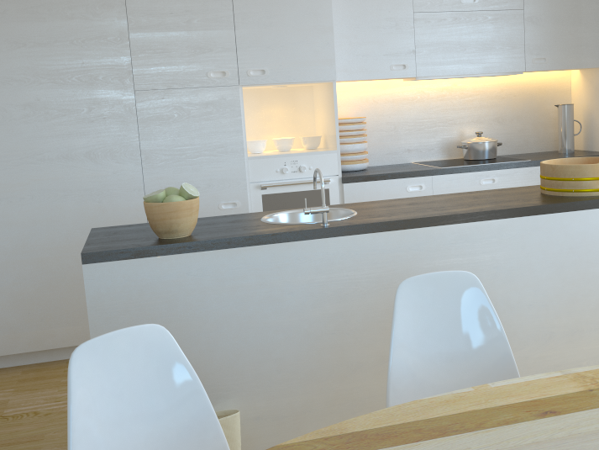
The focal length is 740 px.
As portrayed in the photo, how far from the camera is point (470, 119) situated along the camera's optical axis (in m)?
5.40

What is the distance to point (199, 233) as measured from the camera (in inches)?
113

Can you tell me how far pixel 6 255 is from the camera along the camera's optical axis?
432 centimetres

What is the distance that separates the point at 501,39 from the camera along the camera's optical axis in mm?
4953

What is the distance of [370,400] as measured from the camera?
294cm

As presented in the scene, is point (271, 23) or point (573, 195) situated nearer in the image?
point (573, 195)

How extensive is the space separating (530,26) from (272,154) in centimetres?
200

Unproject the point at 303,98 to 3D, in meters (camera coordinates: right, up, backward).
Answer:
(0.03, 0.87, -5.12)

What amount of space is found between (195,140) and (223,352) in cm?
194

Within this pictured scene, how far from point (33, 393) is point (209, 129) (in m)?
1.73

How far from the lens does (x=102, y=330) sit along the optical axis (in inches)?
106

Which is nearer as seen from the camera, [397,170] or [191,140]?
[191,140]

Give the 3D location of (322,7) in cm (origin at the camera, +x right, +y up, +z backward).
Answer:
(14, 131, -448)

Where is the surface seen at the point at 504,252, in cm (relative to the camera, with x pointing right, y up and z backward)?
(83, -11, -297)

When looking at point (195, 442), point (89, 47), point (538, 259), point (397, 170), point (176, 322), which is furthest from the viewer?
point (397, 170)

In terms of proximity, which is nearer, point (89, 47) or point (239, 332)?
point (239, 332)

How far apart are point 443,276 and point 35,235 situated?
2.88 meters

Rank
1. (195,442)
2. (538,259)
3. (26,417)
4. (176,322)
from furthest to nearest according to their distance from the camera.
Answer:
(26,417), (538,259), (176,322), (195,442)

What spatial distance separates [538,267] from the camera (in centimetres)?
302

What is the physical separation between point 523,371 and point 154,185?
240 cm

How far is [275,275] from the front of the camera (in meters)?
2.79

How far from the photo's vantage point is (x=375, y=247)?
9.37 ft

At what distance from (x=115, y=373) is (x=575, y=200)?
2051 mm
